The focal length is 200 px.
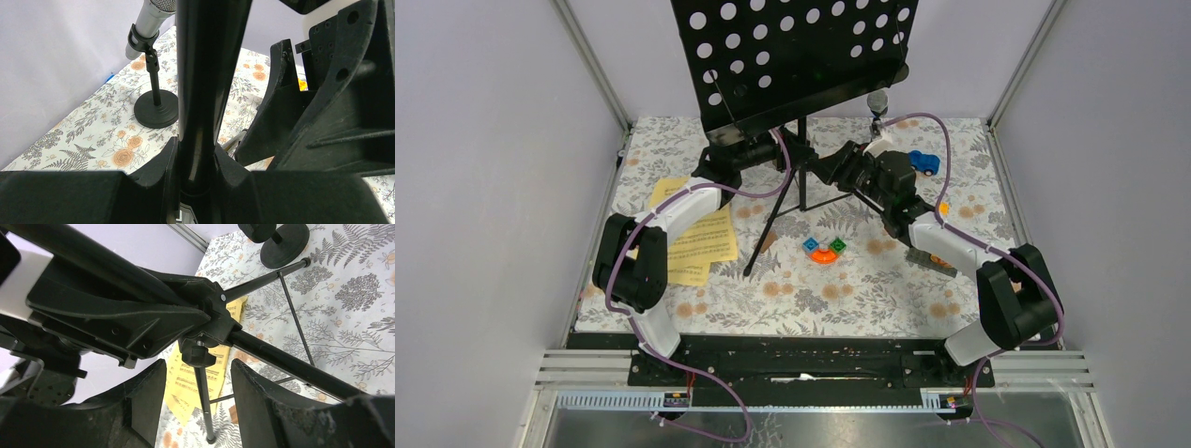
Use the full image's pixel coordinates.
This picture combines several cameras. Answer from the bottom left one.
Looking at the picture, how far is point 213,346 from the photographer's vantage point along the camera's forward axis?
0.547 feet

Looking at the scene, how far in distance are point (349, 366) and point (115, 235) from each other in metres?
0.70

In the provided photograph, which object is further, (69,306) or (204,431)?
(204,431)

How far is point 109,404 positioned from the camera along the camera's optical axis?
2.69 inches

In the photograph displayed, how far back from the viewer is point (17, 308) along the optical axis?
0.14m

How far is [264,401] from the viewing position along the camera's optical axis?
75 mm

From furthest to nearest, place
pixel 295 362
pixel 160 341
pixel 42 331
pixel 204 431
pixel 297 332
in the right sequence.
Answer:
pixel 204 431 > pixel 297 332 > pixel 42 331 > pixel 160 341 > pixel 295 362

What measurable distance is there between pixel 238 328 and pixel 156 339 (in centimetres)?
7.0

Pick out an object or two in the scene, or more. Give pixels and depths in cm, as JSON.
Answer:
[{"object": "black knob", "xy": [198, 355], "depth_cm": 16.2}]

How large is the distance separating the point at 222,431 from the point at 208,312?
0.33 m

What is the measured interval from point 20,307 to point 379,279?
424 mm

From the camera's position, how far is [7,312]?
138 mm

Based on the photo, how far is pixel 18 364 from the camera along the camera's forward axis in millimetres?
259

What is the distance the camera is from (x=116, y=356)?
181 mm

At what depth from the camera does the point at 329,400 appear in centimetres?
28.5

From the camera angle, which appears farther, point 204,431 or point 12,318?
point 204,431

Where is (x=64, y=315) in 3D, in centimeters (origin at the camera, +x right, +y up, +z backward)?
(-9.6, 1.6, -14.1)

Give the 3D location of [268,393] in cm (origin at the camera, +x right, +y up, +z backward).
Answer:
(2.8, -2.2, -8.2)
